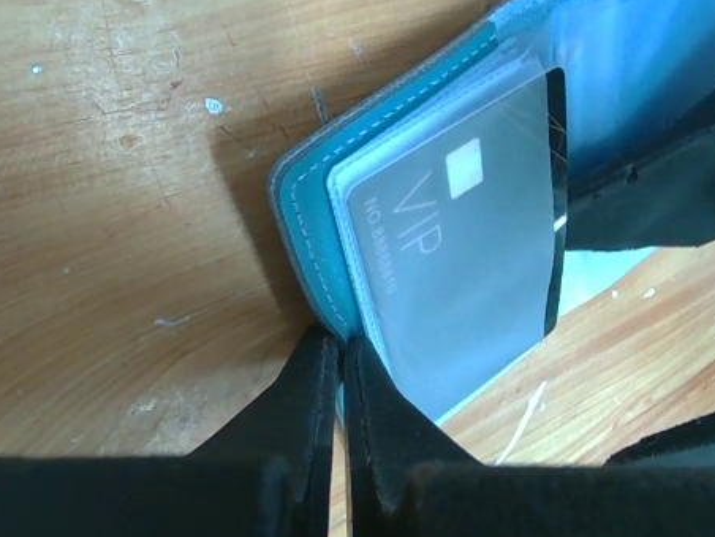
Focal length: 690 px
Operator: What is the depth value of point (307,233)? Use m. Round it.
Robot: 0.12 m from the camera.
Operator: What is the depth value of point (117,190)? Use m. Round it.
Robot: 0.11 m from the camera.
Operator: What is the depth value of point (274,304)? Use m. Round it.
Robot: 0.14 m from the camera.
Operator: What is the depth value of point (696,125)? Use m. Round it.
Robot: 0.15 m from the camera.
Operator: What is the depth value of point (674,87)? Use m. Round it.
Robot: 0.18 m from the camera.
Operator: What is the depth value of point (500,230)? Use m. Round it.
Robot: 0.16 m from the camera.
